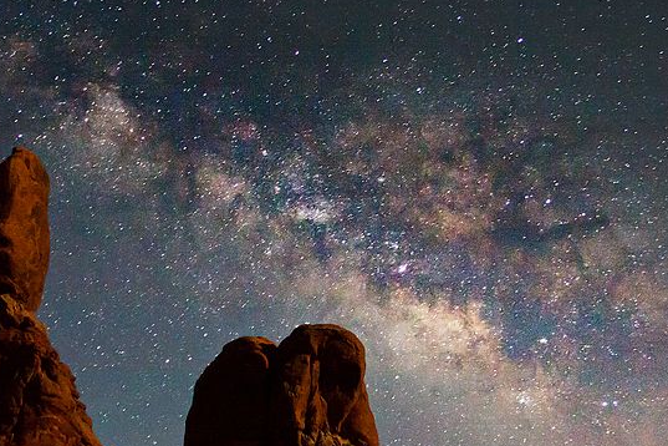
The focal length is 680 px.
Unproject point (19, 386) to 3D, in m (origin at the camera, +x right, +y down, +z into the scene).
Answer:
(-15.87, 8.28, 32.94)

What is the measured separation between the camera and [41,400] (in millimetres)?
32798

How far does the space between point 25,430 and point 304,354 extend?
20718 mm

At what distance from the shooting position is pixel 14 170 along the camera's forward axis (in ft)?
129

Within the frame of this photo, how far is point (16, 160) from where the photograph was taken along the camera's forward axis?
4004 centimetres

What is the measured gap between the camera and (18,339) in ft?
116

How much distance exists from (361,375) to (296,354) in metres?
4.92

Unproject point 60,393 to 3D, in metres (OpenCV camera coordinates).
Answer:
(-14.04, 8.75, 33.63)

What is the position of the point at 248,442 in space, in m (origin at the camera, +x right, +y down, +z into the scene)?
(-6.01, 15.35, 46.33)

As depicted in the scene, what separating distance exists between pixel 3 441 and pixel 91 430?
182 inches

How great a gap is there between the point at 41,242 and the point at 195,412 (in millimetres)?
17874

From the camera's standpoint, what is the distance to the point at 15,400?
3248 cm

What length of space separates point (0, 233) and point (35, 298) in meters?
4.19

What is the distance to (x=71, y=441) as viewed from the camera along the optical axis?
3232 cm

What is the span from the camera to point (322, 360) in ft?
159

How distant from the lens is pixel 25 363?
34003mm

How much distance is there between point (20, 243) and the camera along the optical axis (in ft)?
124
